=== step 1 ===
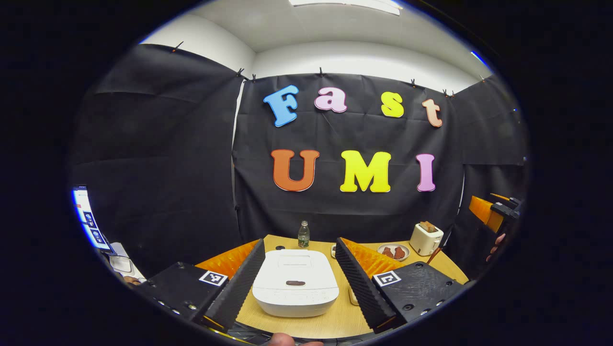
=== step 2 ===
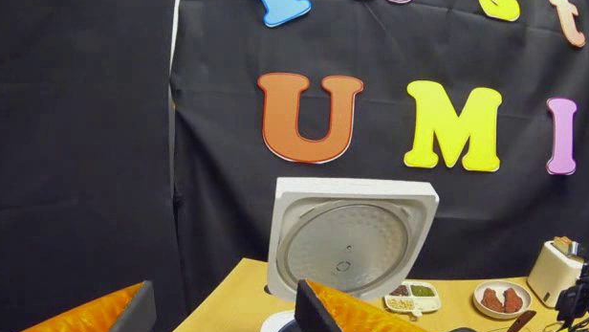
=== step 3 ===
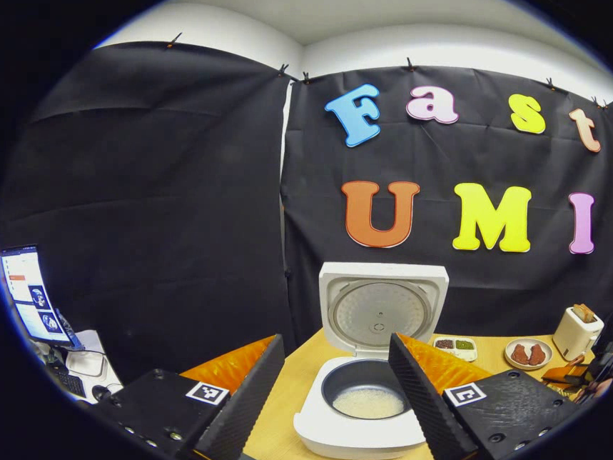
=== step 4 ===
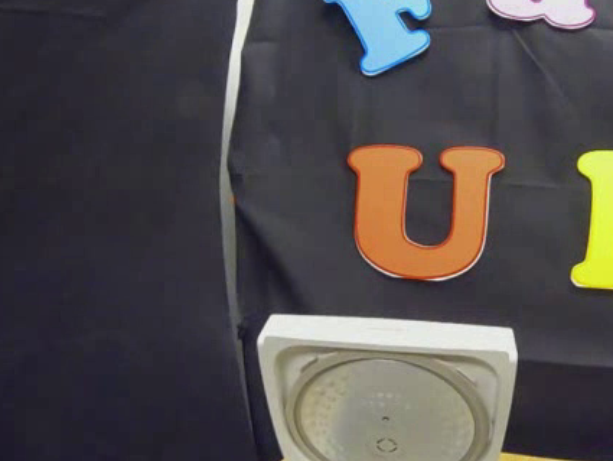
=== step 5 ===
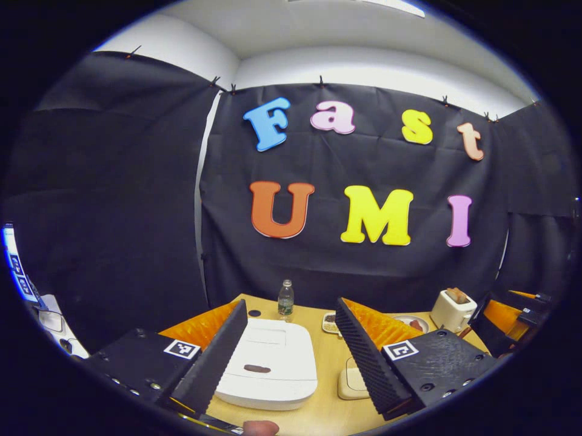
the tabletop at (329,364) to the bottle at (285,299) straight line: 30.3 centimetres
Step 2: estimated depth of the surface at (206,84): 91.5 centimetres
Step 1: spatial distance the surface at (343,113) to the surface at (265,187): 75.9 centimetres
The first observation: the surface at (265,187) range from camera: 98.8 centimetres
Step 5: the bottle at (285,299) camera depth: 62.4 centimetres
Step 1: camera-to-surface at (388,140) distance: 87.5 centimetres
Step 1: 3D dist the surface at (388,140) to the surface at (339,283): 94.7 centimetres
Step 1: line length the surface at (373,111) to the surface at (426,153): 50.0 centimetres
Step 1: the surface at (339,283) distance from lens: 44.8 centimetres
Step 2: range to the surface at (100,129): 68.6 centimetres
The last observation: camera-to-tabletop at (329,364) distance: 40.3 centimetres
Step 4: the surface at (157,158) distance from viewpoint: 92.3 centimetres
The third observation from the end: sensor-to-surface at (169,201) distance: 70.2 centimetres
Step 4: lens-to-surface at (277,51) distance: 102.5 centimetres
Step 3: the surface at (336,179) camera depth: 95.1 centimetres
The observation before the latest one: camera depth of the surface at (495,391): 34.4 centimetres
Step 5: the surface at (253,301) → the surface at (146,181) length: 78.1 centimetres
